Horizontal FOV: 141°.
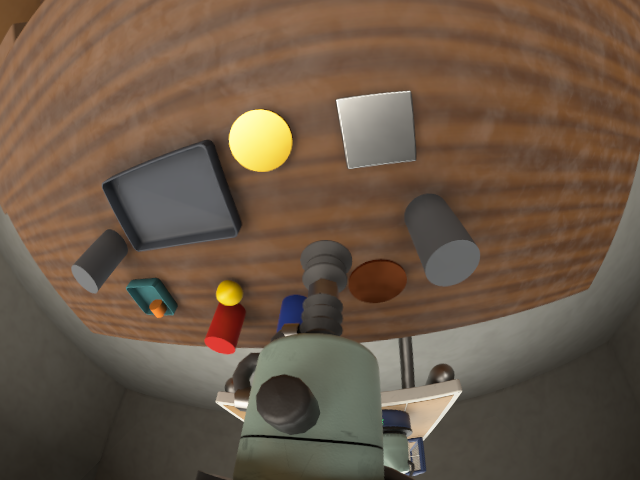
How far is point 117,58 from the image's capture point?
0.220m

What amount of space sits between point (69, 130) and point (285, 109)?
1.306ft

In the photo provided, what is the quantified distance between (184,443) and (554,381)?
623.1 cm

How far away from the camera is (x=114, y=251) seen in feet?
1.239

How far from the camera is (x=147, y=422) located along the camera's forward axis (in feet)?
10.827

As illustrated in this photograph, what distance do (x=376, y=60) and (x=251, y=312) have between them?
0.477 metres

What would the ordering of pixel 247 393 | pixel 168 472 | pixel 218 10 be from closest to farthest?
1. pixel 247 393
2. pixel 218 10
3. pixel 168 472

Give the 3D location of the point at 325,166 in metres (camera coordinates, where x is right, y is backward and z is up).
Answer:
(0.007, -0.319, 0.093)

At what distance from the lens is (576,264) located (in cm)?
39.5

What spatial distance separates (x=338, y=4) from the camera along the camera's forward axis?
201 millimetres

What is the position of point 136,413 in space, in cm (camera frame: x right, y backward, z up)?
(-366.1, -344.2, -346.1)

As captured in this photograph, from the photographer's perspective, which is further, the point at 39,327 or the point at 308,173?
the point at 39,327

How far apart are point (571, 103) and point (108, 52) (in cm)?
68.2

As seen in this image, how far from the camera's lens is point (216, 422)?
3364 millimetres

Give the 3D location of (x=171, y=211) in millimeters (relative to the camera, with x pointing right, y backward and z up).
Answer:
(-234, -362, 45)

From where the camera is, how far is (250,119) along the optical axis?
0.913 feet

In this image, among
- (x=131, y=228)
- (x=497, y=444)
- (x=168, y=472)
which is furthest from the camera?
(x=168, y=472)

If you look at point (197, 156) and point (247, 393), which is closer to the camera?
point (247, 393)

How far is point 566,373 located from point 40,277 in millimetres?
7930

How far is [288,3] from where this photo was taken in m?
0.201

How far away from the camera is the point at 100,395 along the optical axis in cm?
319.3

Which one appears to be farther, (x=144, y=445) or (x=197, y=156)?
(x=144, y=445)

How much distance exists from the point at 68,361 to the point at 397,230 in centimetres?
570.7
